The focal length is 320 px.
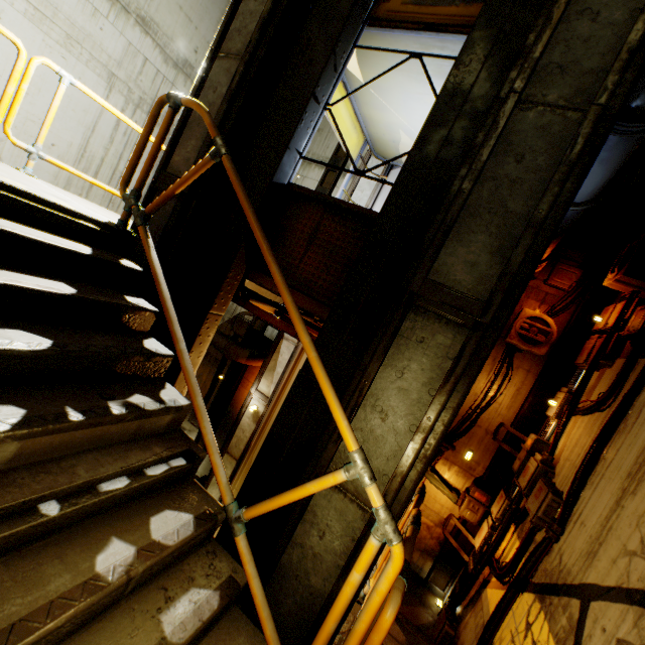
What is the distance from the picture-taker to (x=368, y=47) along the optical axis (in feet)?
11.7

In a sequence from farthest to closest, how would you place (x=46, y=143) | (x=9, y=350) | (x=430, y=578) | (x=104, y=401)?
(x=430, y=578) > (x=46, y=143) > (x=104, y=401) > (x=9, y=350)

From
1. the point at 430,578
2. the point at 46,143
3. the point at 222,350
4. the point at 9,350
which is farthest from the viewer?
the point at 222,350

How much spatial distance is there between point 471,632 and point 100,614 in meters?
6.46

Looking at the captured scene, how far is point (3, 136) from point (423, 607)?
43.6 ft

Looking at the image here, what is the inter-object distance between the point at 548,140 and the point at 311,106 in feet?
7.47

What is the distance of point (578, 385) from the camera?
5.69m

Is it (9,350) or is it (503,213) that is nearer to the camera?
(9,350)

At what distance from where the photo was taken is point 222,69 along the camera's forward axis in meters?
3.37

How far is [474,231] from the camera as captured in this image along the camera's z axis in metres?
2.24

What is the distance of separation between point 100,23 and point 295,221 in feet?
25.5

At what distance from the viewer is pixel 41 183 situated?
3.76m

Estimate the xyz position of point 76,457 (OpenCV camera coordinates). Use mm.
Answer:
(-1445, 789, 1892)

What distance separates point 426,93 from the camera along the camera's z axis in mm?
4242

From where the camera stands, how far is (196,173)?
274 cm

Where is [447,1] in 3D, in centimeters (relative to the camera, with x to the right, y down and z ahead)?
(129, -329, 330)

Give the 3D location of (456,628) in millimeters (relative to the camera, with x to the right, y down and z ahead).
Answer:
(2528, 5791, 6105)

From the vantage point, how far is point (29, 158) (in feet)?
13.2

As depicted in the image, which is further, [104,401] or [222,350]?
[222,350]

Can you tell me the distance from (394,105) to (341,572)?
5636 millimetres

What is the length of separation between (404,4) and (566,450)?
268 inches

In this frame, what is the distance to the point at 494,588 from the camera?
17.9 ft

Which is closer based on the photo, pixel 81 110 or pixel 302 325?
pixel 302 325
